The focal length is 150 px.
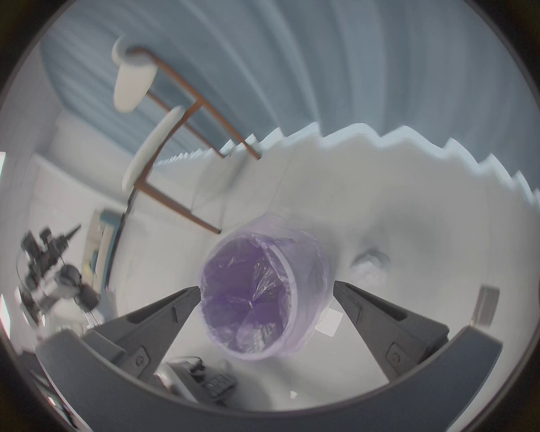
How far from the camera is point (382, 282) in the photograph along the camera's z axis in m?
0.285

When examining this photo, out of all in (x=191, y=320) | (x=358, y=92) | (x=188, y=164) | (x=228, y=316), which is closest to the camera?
(x=228, y=316)

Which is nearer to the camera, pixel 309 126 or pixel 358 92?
pixel 358 92

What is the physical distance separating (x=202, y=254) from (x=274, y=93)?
30.20 inches

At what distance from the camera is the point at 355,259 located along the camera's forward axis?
0.358 meters

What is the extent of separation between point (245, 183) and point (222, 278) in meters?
0.488

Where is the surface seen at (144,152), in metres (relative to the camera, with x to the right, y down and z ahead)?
(-0.371, -0.188, 0.330)

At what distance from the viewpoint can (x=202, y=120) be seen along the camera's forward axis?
72.9 cm

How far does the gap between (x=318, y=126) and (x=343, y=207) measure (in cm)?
32.7

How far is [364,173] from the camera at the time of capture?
0.421 metres

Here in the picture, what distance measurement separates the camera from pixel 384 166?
1.277ft

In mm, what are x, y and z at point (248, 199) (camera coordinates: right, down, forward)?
(-92, -74, 637)

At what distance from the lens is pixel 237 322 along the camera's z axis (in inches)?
9.38

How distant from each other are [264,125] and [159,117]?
0.878 meters

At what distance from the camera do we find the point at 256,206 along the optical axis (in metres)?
0.595

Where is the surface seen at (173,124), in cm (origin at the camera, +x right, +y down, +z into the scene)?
(-31.1, -29.6, 37.2)

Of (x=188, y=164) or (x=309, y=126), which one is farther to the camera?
(x=188, y=164)

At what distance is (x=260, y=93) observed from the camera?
1.431 feet

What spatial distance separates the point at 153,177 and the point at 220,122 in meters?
2.232

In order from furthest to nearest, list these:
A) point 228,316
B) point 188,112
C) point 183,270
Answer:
point 183,270 > point 188,112 > point 228,316

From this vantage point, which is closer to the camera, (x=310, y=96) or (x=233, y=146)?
(x=310, y=96)

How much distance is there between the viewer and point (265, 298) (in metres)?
0.300

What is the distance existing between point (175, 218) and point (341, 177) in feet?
3.470
